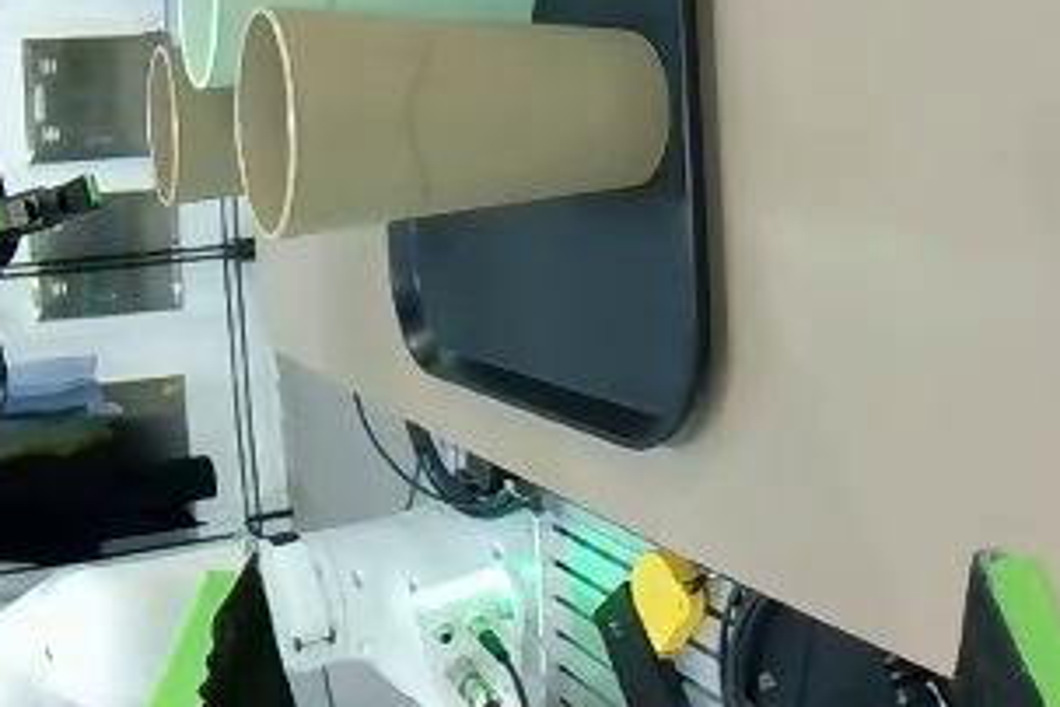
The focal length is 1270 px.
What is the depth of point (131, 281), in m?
4.071
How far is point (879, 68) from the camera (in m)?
0.398
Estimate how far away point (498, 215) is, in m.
0.656
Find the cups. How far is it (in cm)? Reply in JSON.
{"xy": [467, 120], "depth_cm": 45.4}
